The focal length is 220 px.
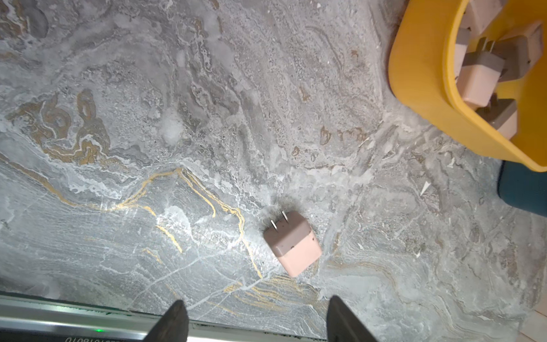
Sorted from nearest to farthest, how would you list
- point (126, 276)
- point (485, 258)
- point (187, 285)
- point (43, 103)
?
1. point (43, 103)
2. point (126, 276)
3. point (187, 285)
4. point (485, 258)

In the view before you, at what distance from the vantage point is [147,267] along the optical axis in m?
0.17

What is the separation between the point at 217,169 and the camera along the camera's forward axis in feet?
0.60

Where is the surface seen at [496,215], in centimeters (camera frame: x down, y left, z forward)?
(6.6, -34.7, 36.9)

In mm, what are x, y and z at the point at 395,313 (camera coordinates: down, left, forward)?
(193, -175, 322)

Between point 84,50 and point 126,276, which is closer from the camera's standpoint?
point 84,50

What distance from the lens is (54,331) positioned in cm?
15.5

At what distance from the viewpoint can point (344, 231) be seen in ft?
0.83

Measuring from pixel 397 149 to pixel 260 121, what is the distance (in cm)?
16.6

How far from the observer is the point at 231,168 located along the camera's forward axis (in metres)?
0.19

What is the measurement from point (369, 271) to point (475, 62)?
0.767ft

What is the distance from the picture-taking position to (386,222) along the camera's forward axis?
0.28 meters

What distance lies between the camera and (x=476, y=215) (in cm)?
34.8

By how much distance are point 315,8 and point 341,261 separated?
0.24 meters

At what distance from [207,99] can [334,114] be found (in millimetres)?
119

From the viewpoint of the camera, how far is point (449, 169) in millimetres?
302

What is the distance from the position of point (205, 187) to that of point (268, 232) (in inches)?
2.85

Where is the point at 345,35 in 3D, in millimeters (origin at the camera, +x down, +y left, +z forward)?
(-112, -63, 208)

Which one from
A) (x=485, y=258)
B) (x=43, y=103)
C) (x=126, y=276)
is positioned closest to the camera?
(x=43, y=103)

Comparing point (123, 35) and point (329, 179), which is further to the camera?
point (329, 179)

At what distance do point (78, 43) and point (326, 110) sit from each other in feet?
0.63

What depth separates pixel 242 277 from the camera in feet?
0.70

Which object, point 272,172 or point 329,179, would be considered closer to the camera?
point 272,172
